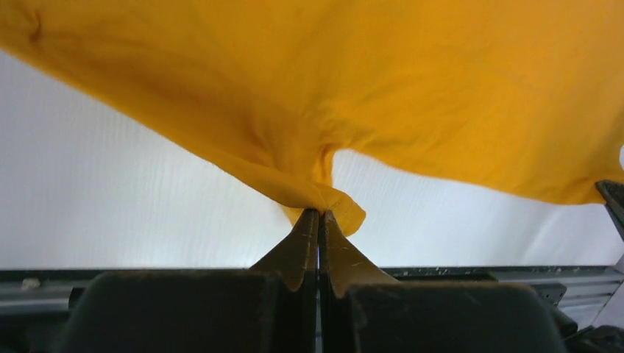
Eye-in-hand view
What's the camera depth reading for the spot at pixel (104,118)? Report lengths in inches. Leave out the unit.
Answer: 7.2
Need depth of the spot at pixel (578,148) from the camera. Report lengths in inches. Leave out the unit.
Answer: 14.1
what's the real distance the spot at pixel (140,226) to the spot at pixel (525,22)
Report lengths in inches. Leave out the unit.
Answer: 13.4
In this picture, how far from the camera is the spot at pixel (205,173)? Report lengths in inches. Leave out the unit.
Answer: 8.6
how far apart the spot at pixel (205,173) and the spot at pixel (578,148)
Report lengths in inches. Leave out the unit.
Answer: 15.8
How much distance separates the camera from the spot at pixel (525,22)? Report lengths in inches. Leave out the unit.
Answer: 10.3
Please report the distance between the lens and the spot at pixel (242,206). Report lengths in inches. Leave out the unit.
Answer: 9.5
Which is nearer in depth, the spot at pixel (32,73) or the spot at pixel (140,226)?
Answer: spot at pixel (32,73)
